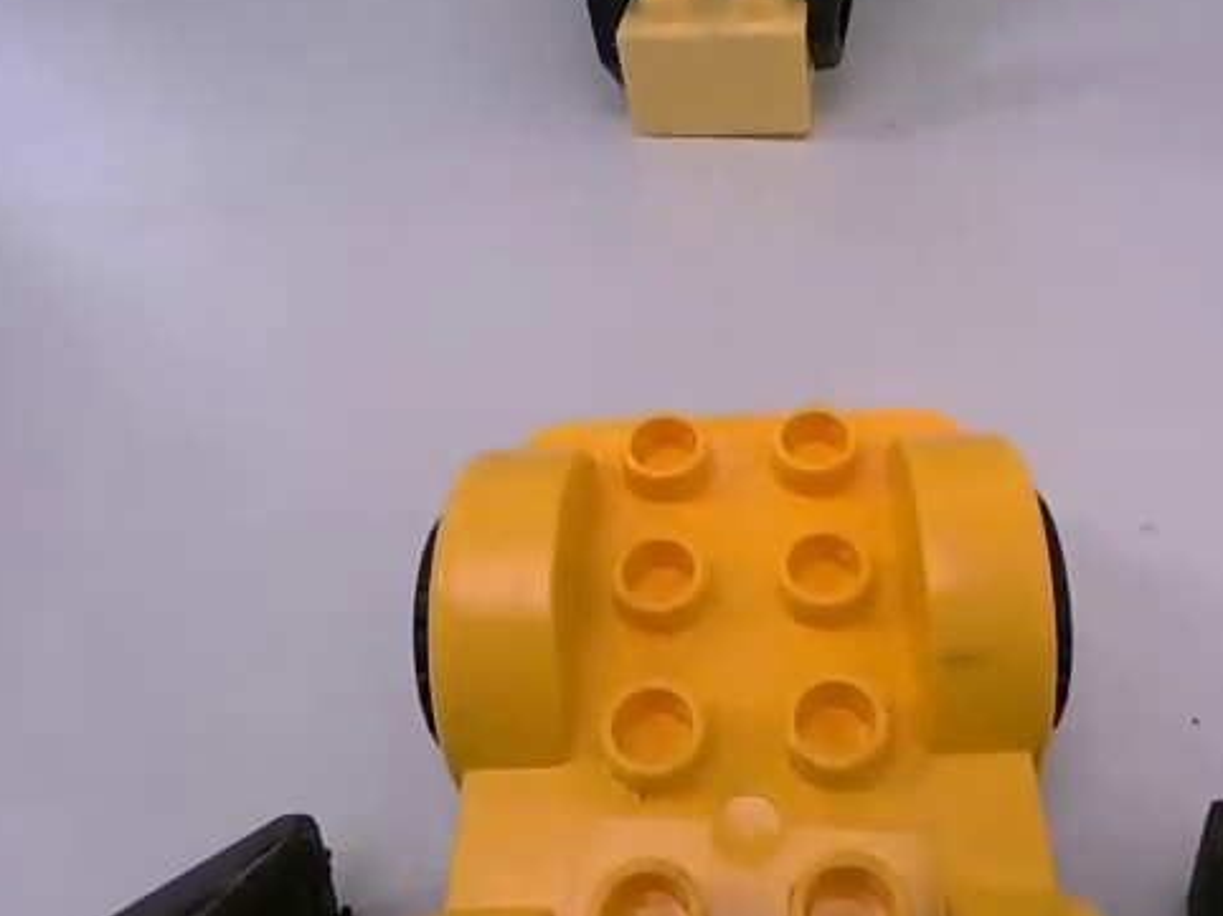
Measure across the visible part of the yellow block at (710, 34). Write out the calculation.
Real size ≈ 3.2 cm
Opposite edges: (617, 39), (805, 30)
Apparent size = √((805 - 617)² + (39 - 30)²) = 188 px
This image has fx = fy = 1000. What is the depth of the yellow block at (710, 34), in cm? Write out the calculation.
Depth = focal length · real size / apparent size = 1000 · 3.2 / 188 = 17.0 cm
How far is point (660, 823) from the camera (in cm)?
8.5
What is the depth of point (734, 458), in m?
0.11
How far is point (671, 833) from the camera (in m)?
0.09
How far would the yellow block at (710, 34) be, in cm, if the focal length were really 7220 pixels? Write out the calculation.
Depth = focal length · real size / apparent size = 7220 · 3.2 / 188 = 122.9 cm
